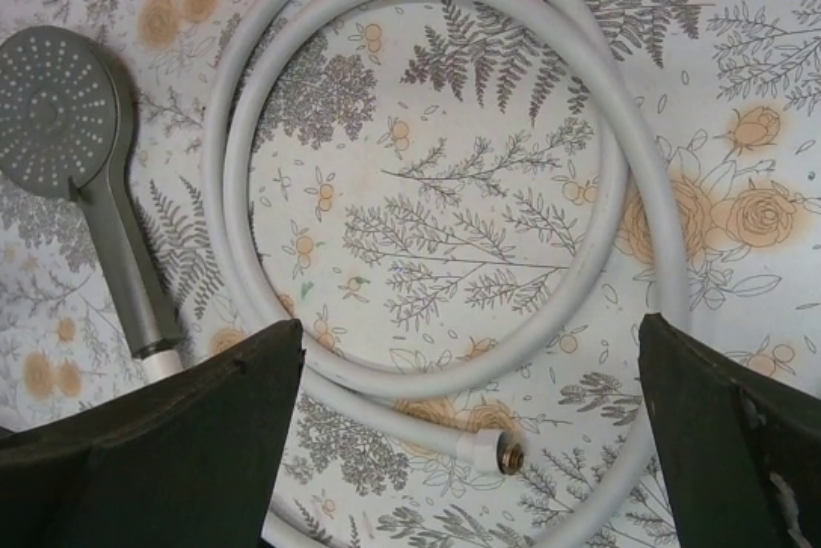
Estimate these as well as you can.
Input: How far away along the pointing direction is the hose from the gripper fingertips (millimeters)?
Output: Approximately 184 millimetres
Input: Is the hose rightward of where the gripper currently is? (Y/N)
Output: Y
